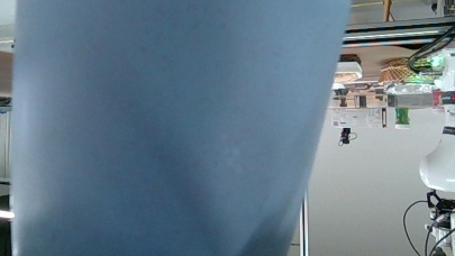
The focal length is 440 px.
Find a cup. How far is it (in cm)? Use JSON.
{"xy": [158, 146], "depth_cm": 8.1}
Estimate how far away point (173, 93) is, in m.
0.078
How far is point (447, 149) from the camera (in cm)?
116.7
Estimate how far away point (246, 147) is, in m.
0.085
